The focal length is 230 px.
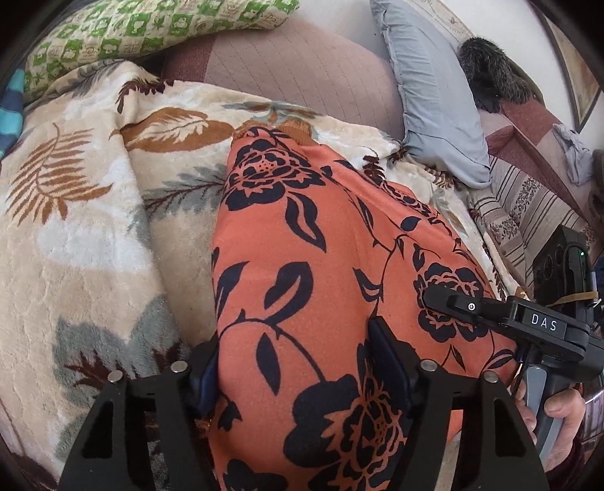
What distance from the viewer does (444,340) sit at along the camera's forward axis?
0.131m

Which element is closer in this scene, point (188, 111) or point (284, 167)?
point (284, 167)

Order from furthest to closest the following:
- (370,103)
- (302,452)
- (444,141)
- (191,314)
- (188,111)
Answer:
(370,103) > (444,141) > (188,111) > (191,314) > (302,452)

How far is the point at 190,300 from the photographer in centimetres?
12.9

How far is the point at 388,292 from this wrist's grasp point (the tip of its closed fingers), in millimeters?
56

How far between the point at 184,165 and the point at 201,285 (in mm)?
124

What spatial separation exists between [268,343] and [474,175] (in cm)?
64.2

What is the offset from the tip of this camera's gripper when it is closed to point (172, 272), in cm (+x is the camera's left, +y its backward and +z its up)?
(8.3, -0.3, 2.7)

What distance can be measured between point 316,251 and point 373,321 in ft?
0.140

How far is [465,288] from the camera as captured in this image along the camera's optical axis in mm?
155

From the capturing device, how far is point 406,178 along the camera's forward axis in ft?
1.296

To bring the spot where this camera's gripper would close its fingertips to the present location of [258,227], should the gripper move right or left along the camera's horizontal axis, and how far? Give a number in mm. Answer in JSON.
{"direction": "left", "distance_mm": 20}

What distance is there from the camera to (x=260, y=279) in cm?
9.2

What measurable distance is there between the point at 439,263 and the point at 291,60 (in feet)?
1.421

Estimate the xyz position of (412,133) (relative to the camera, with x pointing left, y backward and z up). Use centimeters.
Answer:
(-24.0, -40.6, 27.3)

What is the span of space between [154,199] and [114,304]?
9.2cm

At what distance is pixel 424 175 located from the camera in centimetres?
42.7

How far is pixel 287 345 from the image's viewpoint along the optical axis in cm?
7.6

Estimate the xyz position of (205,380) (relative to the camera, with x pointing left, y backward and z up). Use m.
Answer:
(0.033, -0.069, -0.042)

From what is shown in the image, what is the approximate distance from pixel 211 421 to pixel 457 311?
0.152m

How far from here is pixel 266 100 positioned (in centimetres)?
30.9

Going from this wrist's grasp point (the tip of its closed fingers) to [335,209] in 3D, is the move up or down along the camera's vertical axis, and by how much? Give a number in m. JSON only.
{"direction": "up", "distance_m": 0.063}

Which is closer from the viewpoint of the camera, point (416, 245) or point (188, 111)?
point (416, 245)

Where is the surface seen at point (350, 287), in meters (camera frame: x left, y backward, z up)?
(-0.022, -0.103, -0.012)

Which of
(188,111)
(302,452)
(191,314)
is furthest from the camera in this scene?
(188,111)

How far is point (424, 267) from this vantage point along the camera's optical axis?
162mm

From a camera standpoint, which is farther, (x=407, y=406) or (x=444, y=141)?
(x=444, y=141)
